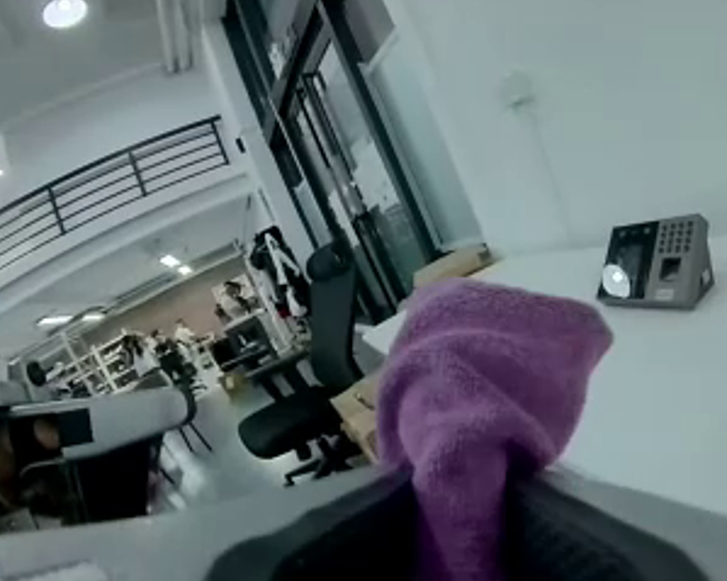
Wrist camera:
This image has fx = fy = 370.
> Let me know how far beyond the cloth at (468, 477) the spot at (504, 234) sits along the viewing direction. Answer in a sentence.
Subtracting the depth of the cloth at (468, 477) from that of the spot at (504, 234) gives 115.0 cm.
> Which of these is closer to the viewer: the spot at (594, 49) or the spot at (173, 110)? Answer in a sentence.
Between the spot at (594, 49) and the spot at (173, 110), the lens is nearest to the spot at (594, 49).
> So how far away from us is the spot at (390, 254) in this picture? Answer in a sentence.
From the viewpoint of this photo, the spot at (390, 254) is 298.8 cm away.
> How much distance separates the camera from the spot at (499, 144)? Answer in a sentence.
Measured from the camera, the spot at (499, 144) is 108.0 cm away.
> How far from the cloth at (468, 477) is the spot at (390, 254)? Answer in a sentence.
The spot at (390, 254) and the cloth at (468, 477) are 292.7 cm apart.
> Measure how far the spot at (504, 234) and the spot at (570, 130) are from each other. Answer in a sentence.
The actual distance between the spot at (504, 234) and the spot at (570, 130) is close to 46.9 cm.
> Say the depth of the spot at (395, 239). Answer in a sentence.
The distance from the camera to the spot at (395, 239) is 277.2 cm.
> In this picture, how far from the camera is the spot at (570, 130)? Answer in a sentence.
The spot at (570, 130) is at a depth of 83.2 cm.
